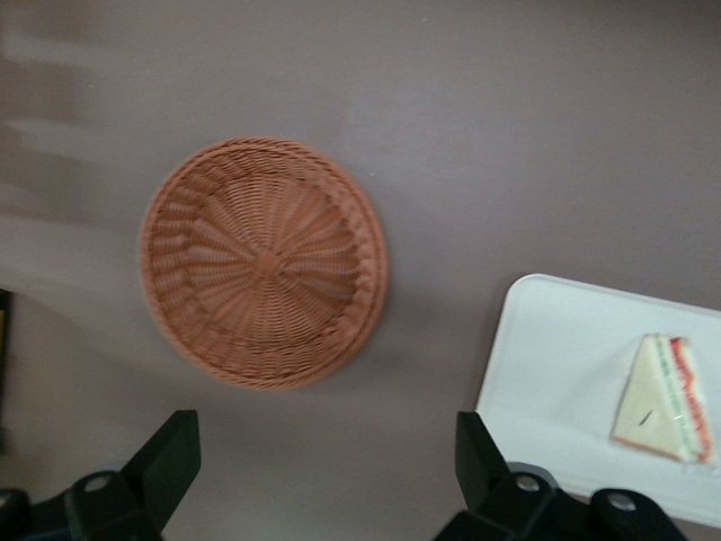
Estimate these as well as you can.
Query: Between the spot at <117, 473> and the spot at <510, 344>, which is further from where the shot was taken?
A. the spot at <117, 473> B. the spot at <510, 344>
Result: B
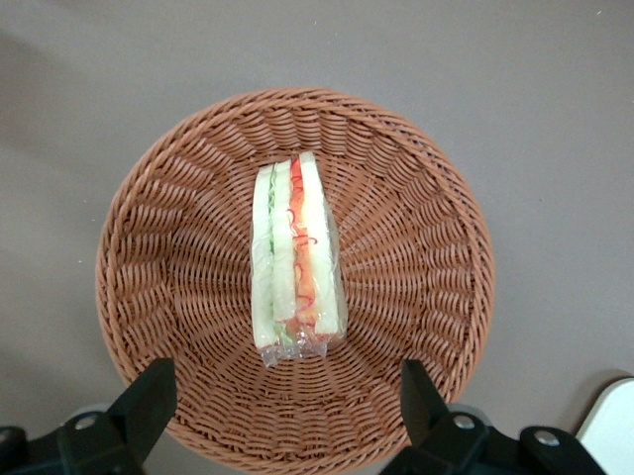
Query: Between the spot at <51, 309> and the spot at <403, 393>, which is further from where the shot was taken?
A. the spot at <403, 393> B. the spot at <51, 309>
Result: B
